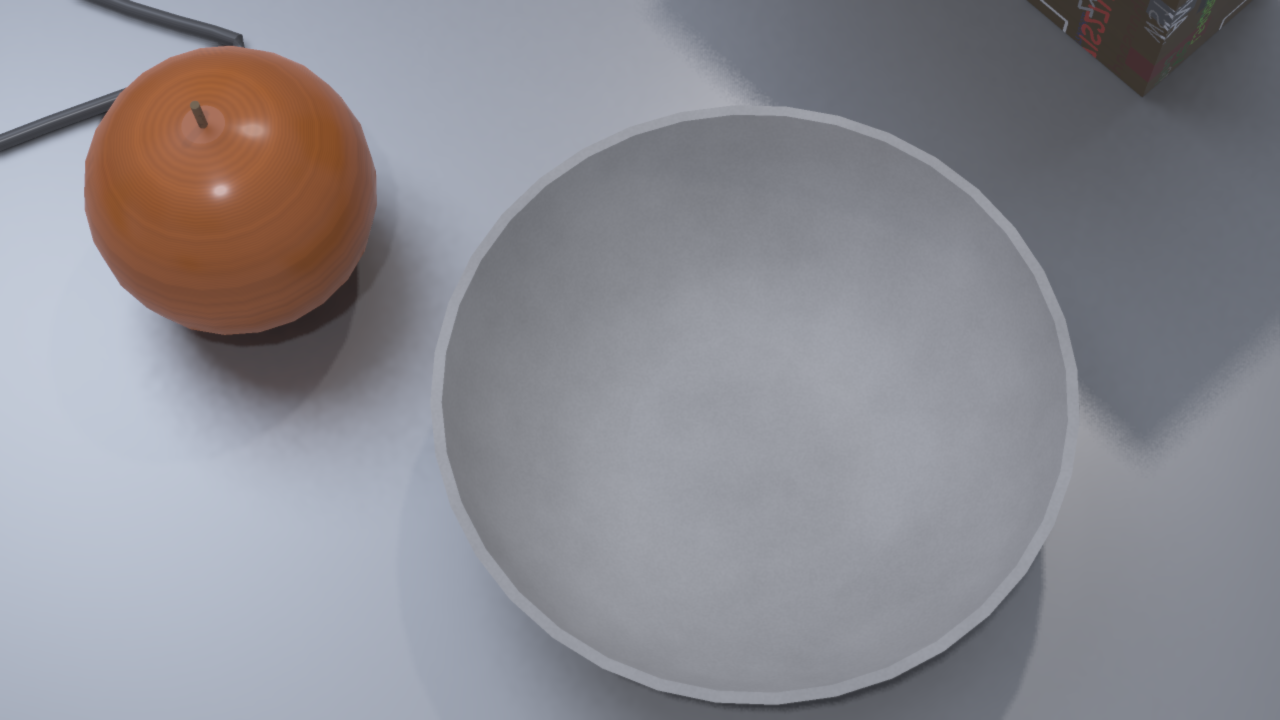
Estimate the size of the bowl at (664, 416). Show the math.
Physical span ≈ 16.9 cm
Endpoints: (435, 446), (1075, 363)
Span in pixels = √((1075 - 435)² + (446 - 363)²) = 645 px
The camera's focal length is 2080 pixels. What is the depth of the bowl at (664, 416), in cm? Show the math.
Depth = focal length · physical span / span in pixels = 2080 · 16.9 / 645 = 54.5 cm
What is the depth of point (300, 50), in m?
0.644
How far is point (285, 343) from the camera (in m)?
0.604
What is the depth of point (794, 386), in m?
0.590
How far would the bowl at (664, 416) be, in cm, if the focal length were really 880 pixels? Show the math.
Depth = focal length · physical span / span in pixels = 880 · 16.9 / 645 = 23.1 cm
